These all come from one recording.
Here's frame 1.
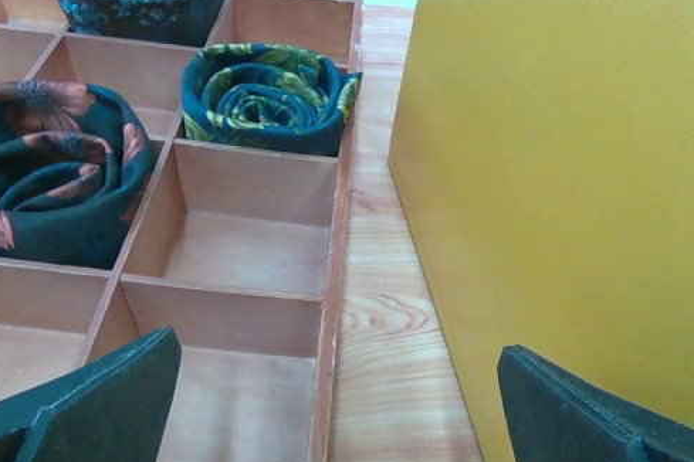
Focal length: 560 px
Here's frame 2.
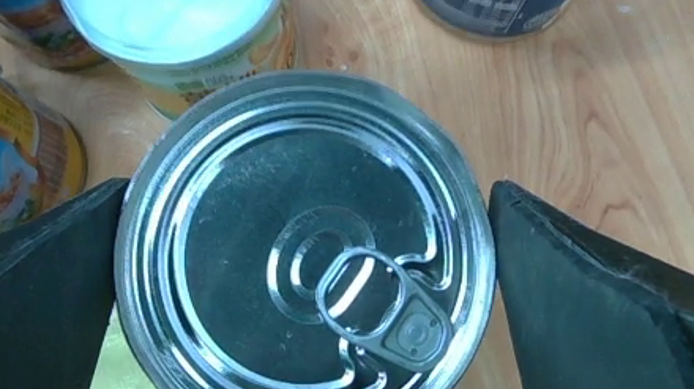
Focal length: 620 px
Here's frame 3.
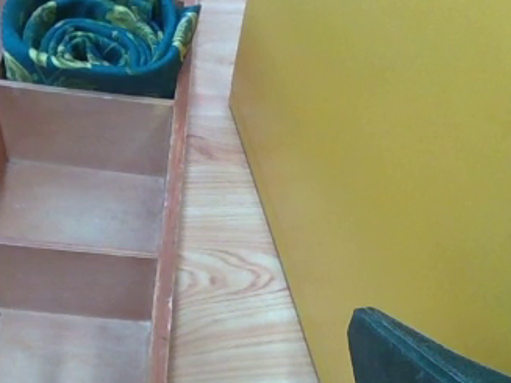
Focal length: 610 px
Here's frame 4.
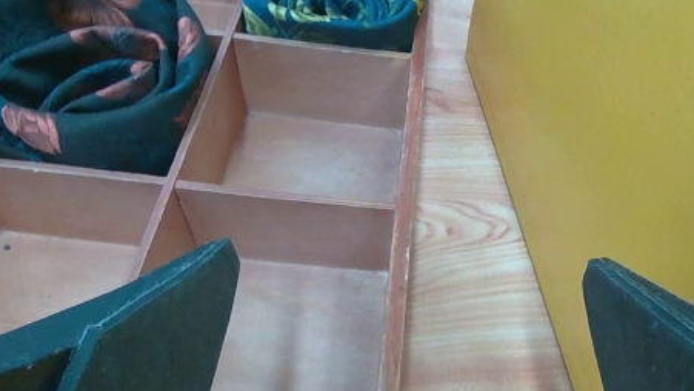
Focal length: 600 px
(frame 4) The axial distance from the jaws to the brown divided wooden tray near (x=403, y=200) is 6cm.
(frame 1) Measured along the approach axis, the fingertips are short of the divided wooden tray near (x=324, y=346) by 3cm.
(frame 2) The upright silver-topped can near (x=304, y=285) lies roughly 3cm from the fingertips.
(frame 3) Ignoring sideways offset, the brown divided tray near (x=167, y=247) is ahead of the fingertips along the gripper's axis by 6cm.
